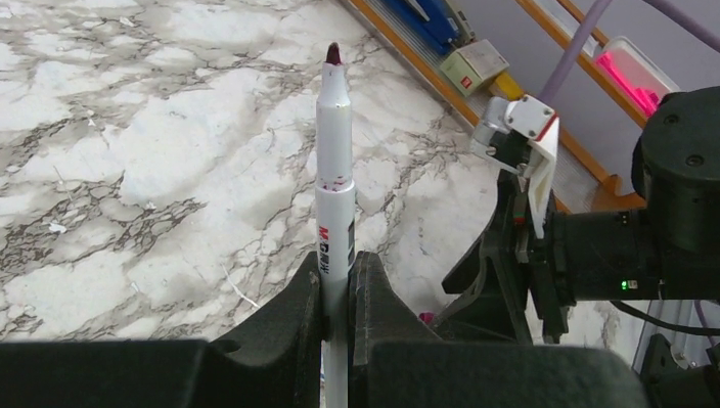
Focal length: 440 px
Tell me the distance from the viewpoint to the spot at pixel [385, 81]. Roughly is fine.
Approximately 0.54 m
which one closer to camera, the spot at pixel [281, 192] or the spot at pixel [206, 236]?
The spot at pixel [206, 236]
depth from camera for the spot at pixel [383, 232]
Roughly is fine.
Approximately 0.40 m
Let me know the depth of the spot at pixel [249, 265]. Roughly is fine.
Approximately 0.32 m
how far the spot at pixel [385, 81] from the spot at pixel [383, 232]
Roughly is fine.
Approximately 0.22 m
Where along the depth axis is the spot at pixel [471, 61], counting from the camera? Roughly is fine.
Approximately 0.58 m
